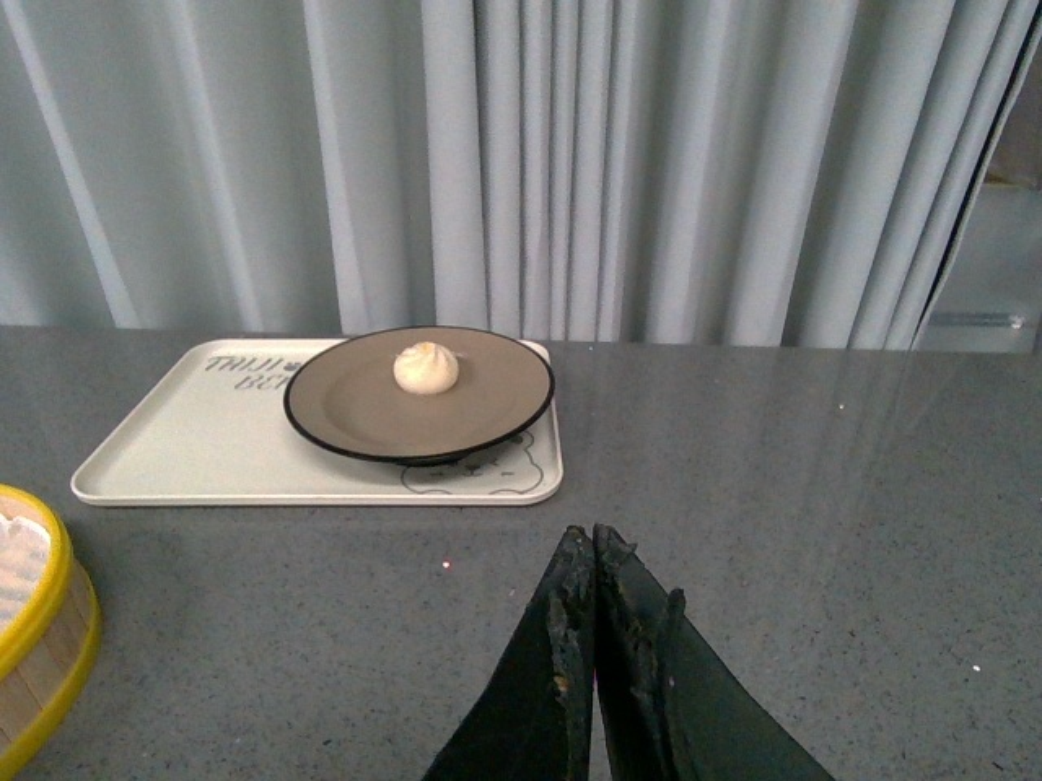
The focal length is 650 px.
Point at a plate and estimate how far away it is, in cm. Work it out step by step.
Location: (345, 402)
Endpoints: (285, 396), (551, 396)
Span in pixels = 551 - 285 = 266 px
Physical span: about 22.2 cm
Depth = focal length * physical span / span in pixels = 650 * 22.2 / 266 = 54.2 cm
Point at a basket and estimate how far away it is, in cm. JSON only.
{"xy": [49, 643], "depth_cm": 32.8}
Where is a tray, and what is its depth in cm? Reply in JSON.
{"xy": [212, 438], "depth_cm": 56.2}
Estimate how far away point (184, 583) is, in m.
0.42
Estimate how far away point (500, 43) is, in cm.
57.5
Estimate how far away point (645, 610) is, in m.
0.08
